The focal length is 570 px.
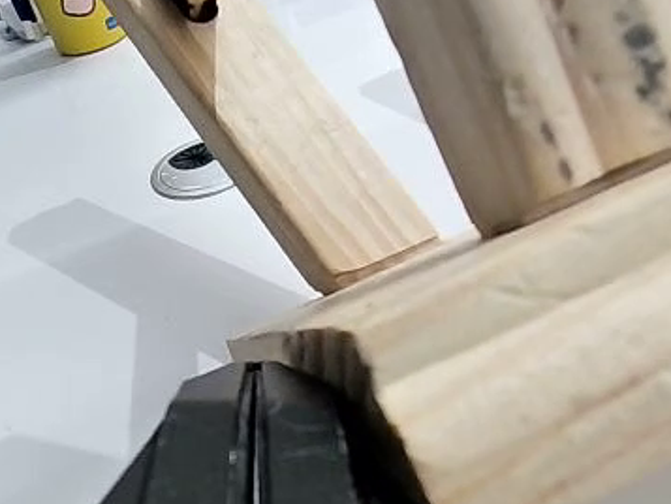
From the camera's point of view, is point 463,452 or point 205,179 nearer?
point 463,452

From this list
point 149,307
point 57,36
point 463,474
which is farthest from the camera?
point 57,36

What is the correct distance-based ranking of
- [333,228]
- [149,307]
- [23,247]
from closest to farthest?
[333,228]
[149,307]
[23,247]

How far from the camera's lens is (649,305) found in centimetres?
7.5

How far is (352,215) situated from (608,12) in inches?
3.00

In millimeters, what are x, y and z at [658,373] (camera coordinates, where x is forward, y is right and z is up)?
(73, 38, -15)

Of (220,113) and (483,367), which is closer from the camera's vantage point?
(483,367)

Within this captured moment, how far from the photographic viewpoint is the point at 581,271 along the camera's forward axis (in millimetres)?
76

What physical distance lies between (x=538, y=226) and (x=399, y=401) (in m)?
0.03

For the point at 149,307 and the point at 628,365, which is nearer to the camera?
the point at 628,365

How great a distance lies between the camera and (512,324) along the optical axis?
7.1 cm

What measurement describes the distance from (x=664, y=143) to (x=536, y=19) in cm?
2.5

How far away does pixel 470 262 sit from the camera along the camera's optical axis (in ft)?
0.26

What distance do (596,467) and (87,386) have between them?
17.4 centimetres

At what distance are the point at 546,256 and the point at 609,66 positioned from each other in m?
0.03

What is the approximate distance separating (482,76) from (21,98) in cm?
44.2

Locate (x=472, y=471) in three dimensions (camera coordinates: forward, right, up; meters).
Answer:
(0.063, 0.015, -0.024)

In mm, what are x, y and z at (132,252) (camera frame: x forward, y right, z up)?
(254, -93, 0)

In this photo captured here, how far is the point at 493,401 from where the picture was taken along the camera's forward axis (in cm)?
6.7

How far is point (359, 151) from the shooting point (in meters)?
0.17

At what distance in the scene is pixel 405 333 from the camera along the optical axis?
70 millimetres

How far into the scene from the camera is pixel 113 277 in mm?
241

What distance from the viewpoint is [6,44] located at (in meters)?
0.55
